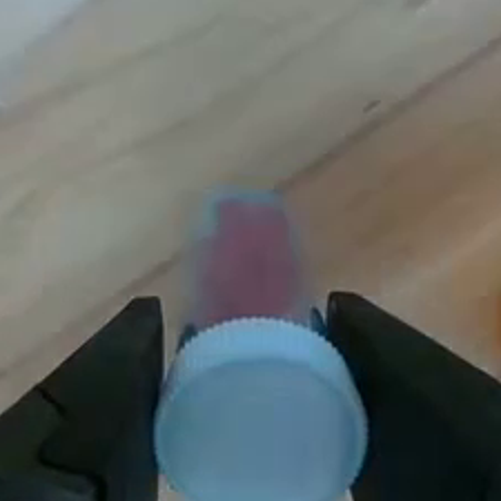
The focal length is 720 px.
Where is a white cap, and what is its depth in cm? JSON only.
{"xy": [259, 435], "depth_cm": 8.1}
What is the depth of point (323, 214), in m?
0.15
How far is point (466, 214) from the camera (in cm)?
15.5
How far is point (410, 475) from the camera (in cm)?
7.2
